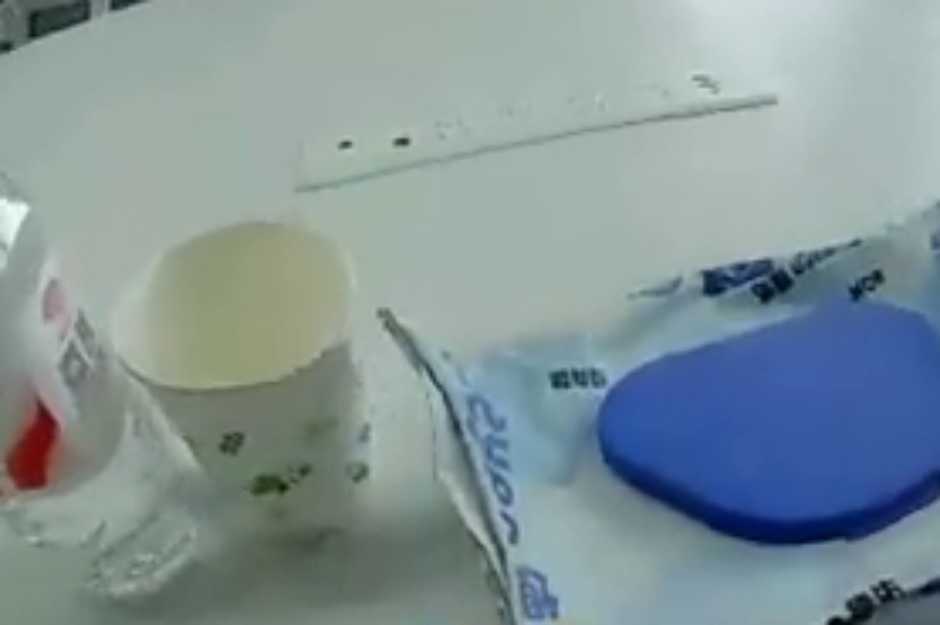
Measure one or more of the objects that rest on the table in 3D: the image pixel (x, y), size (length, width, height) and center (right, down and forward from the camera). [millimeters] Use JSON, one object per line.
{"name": "paper cup", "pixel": [238, 332], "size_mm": [67, 63, 80], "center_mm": [-61, 27, 210]}

